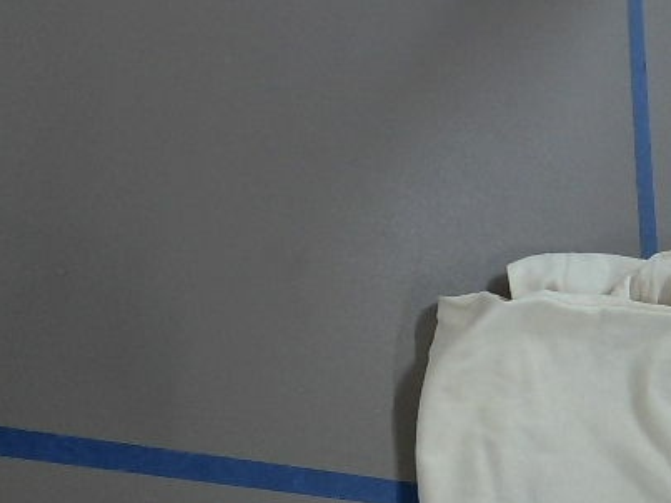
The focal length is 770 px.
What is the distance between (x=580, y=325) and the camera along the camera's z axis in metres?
0.327

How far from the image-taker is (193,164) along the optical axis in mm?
322

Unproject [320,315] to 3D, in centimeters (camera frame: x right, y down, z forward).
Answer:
(-0.6, 2.6, 31.5)

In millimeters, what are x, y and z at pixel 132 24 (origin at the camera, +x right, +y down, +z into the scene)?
(-87, -97, 337)

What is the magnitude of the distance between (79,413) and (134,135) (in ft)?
0.377

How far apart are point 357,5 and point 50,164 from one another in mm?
165

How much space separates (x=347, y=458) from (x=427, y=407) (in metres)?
0.037

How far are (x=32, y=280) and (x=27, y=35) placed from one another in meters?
0.105

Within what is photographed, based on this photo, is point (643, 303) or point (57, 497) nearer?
point (57, 497)

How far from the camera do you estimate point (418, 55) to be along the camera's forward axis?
1.243 feet

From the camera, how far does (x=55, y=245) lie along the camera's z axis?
0.961 ft

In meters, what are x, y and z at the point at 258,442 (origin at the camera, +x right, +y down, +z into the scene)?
(-0.029, 0.072, 0.289)

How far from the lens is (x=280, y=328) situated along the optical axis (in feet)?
1.010

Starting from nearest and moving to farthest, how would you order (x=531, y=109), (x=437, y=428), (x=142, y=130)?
(x=437, y=428), (x=142, y=130), (x=531, y=109)

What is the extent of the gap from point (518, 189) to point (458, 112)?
0.152 feet

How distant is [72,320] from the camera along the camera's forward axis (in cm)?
28.5

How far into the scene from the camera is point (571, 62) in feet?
1.339

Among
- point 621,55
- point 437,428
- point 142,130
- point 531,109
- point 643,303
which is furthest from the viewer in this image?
point 621,55

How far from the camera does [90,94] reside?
0.320m

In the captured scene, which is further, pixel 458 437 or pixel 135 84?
pixel 135 84

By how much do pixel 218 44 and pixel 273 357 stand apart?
0.468ft

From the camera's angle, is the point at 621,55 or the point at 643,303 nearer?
the point at 643,303

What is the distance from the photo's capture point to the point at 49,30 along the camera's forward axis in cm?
32.4
